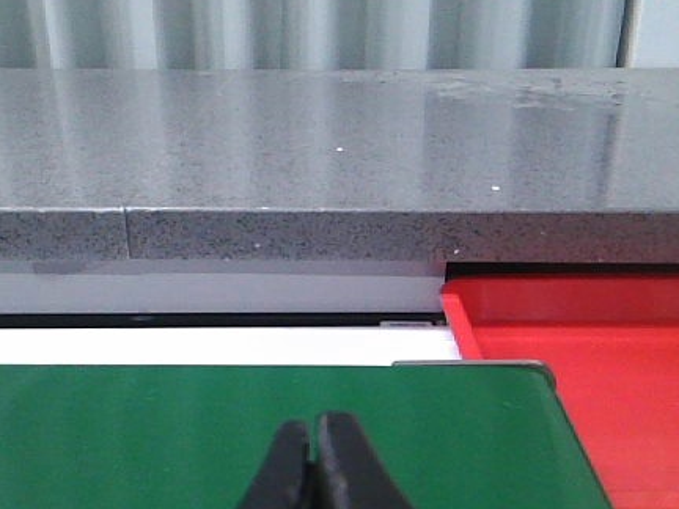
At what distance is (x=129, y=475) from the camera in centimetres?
30.2

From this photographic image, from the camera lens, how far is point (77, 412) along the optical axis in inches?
13.40

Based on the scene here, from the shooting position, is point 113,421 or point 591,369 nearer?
point 113,421

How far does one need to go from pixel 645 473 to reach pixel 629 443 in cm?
2.5

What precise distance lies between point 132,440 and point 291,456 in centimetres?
24.3

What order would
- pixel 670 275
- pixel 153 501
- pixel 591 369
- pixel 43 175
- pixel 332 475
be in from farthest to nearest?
pixel 43 175 > pixel 670 275 > pixel 591 369 > pixel 153 501 > pixel 332 475

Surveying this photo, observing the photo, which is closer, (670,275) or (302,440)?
(302,440)

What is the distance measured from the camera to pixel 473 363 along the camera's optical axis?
0.378 m

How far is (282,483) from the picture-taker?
0.300 ft

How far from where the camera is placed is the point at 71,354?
0.522 m

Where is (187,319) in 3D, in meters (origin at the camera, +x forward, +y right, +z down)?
(0.571, -0.113, 0.049)

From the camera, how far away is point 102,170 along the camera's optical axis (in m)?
0.603

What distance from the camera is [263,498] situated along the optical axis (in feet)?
0.290

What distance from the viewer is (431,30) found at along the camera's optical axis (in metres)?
1.000

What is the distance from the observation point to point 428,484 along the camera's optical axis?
0.974 ft

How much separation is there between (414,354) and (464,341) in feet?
0.185

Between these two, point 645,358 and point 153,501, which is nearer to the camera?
point 153,501

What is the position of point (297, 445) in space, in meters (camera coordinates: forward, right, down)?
(0.102, -0.006, 0.025)

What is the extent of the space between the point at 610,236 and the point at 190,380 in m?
0.303

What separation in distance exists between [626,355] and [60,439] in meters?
0.364

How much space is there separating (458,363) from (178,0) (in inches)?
30.81

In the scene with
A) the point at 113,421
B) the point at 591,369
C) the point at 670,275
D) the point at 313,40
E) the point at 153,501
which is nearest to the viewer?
the point at 153,501

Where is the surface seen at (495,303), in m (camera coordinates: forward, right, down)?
(0.551, 0.111, 0.035)
